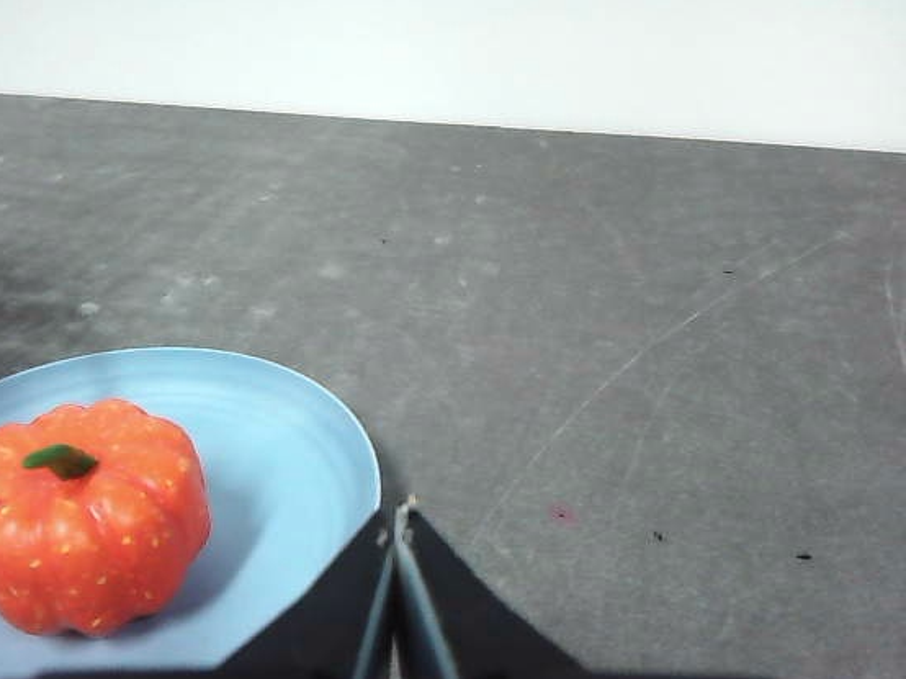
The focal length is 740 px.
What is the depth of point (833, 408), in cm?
35.0
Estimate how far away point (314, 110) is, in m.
0.767
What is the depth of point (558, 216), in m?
0.541
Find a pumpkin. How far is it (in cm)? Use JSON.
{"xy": [79, 519], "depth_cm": 21.9}
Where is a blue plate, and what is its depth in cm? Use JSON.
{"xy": [290, 462], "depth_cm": 31.3}
